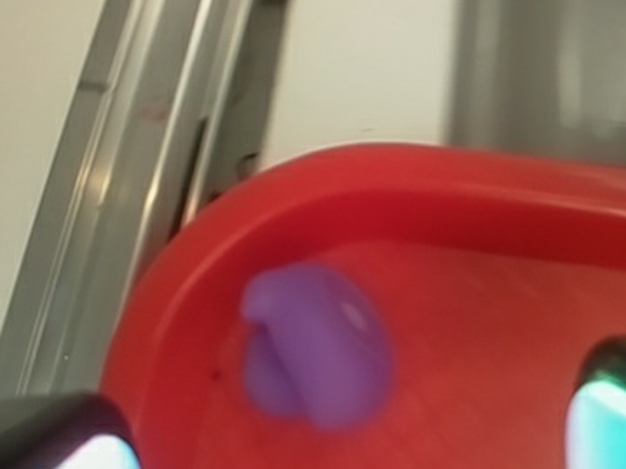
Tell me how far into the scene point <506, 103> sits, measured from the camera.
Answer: Approx. 14.5 centimeters
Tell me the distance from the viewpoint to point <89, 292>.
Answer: Approx. 13.2 centimeters
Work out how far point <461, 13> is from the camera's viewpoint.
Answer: Approx. 15.3 centimeters
